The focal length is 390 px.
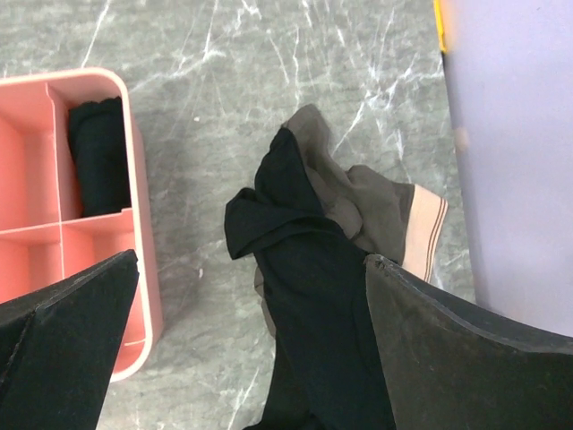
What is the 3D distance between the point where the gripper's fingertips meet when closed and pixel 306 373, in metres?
0.188

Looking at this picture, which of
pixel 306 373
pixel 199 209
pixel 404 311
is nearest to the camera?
pixel 404 311

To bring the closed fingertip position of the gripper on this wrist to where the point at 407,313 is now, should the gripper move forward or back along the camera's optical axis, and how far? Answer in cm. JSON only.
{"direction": "back", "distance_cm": 4.3}

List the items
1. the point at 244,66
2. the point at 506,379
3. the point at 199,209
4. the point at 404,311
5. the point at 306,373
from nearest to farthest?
the point at 506,379 → the point at 404,311 → the point at 306,373 → the point at 199,209 → the point at 244,66

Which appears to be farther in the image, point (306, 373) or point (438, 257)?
point (438, 257)

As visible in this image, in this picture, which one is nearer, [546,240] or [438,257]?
[546,240]

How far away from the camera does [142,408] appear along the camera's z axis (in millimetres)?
328

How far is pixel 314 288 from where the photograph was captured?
31.2cm

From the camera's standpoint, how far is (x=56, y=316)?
0.089 m

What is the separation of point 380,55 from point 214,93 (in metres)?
0.184

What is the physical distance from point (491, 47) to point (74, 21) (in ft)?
1.379

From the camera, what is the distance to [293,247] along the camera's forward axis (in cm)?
31.9

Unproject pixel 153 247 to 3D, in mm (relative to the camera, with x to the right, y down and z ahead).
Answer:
(-121, 30, 347)

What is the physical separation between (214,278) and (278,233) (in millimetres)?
83

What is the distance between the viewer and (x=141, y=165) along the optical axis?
1.112ft

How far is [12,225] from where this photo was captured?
0.318 m

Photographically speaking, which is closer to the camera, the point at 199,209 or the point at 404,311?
the point at 404,311

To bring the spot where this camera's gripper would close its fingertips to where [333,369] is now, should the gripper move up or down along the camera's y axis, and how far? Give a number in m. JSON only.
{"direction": "down", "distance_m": 0.101}

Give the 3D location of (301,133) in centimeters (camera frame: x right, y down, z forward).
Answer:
(1.4, -8.0, 38.3)

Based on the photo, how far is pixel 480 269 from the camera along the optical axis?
394 millimetres

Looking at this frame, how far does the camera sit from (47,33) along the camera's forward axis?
1.274ft

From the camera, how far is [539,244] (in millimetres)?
325

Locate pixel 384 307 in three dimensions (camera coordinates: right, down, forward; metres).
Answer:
(0.031, 0.030, 0.126)

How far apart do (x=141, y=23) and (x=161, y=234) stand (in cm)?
22.9

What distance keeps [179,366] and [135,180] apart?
0.558 feet

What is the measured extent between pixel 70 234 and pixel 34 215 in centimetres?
8.4

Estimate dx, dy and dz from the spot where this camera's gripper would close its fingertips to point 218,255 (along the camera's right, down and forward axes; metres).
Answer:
(-0.049, 0.020, 0.213)
